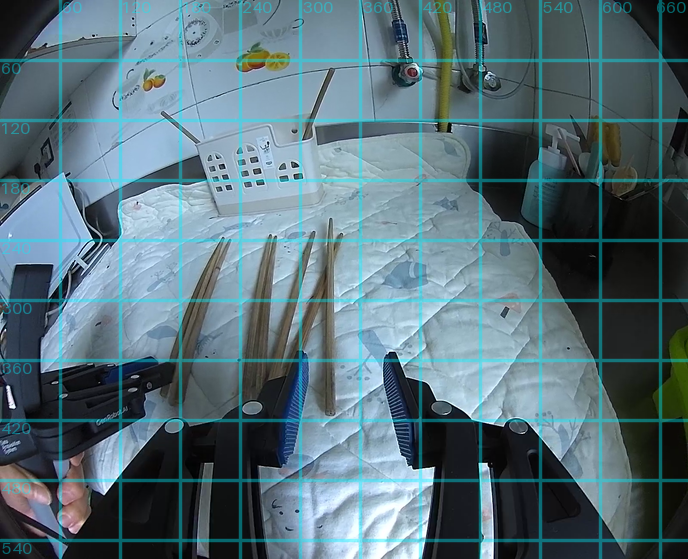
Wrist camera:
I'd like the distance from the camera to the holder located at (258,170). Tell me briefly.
Its depth is about 35.6 centimeters.

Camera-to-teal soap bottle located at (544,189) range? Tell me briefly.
Roughly 27.8 centimeters.

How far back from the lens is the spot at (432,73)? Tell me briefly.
32.1 centimeters from the camera.

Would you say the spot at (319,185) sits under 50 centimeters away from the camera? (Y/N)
Y.

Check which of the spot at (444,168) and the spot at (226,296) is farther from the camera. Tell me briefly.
The spot at (444,168) is the more distant one.

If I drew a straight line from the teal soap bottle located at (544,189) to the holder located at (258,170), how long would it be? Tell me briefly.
Just about 42.7 centimeters.

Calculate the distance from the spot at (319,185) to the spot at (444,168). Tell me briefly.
That's roughly 22.6 centimeters.

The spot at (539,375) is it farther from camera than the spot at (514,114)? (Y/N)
N.

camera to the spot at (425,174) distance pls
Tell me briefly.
The spot at (425,174) sits about 42.1 centimeters away.

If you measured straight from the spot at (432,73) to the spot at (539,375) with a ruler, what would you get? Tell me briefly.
roughly 47.3 centimeters

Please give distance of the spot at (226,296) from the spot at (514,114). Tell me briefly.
approx 57.6 centimeters

